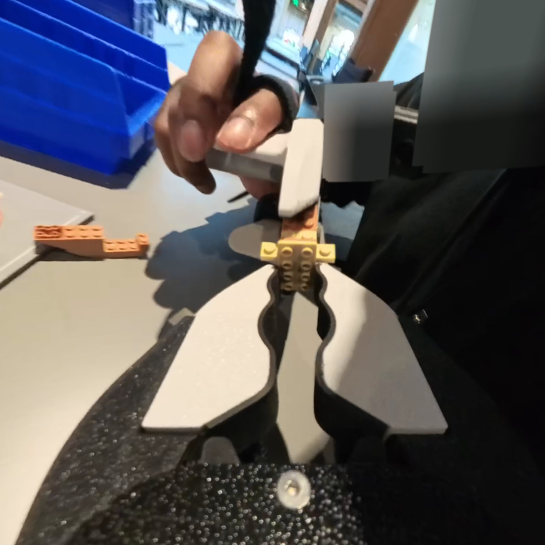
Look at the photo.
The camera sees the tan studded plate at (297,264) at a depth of 0.13 meters.
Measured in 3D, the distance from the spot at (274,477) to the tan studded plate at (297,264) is 0.09 meters.
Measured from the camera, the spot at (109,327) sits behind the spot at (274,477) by 0.15 meters.
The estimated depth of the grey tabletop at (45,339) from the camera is 0.18 meters.
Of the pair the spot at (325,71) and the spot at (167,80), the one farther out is the spot at (325,71).
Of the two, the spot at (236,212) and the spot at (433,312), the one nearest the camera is the spot at (433,312).
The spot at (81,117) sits 0.30 meters from the camera.
